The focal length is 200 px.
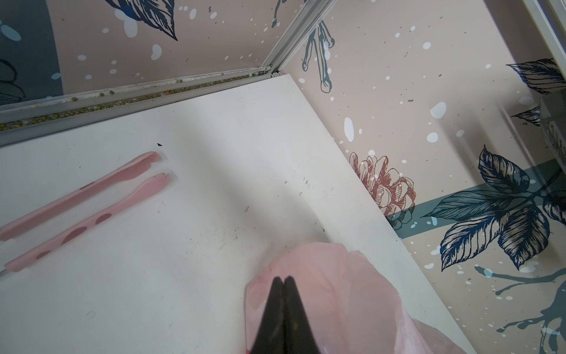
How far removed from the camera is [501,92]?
0.398 meters

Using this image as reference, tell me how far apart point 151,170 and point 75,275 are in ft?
0.372

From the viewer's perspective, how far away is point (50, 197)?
0.183 meters

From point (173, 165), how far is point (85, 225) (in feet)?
0.364

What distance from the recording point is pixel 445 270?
2.000ft

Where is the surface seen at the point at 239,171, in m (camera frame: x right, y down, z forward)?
(-0.071, -0.001, 0.329)

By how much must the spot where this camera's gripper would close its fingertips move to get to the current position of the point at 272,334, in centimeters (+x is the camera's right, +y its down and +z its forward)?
(-0.2, -0.3, -3.2)

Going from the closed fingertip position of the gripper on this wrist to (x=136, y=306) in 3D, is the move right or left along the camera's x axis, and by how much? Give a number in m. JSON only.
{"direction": "left", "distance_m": 0.139}

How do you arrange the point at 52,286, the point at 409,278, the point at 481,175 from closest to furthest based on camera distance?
the point at 52,286, the point at 481,175, the point at 409,278

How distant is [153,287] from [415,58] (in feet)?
1.964

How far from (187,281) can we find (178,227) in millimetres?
59

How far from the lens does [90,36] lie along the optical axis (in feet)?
0.733

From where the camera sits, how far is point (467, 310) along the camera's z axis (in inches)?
24.64

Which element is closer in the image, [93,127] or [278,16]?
[93,127]

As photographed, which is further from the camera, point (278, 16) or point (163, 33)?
point (278, 16)

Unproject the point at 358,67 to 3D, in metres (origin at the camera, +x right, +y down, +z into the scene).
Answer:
(0.193, -0.246, 0.497)

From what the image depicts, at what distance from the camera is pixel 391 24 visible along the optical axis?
0.433 meters

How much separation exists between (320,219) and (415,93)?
0.357m

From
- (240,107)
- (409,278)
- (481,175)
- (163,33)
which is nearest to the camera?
(163,33)

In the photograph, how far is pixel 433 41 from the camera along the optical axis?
413 millimetres

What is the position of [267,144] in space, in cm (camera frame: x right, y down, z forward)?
(-2.8, -5.2, 39.9)

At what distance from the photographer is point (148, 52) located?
292 mm

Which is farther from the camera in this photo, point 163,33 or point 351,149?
point 351,149

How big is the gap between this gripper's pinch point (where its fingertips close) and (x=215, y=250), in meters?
0.190

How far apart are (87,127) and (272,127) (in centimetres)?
28.9

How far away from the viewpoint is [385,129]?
529 millimetres

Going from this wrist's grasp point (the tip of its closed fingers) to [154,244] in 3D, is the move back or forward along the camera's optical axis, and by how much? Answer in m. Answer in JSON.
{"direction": "forward", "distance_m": 0.125}
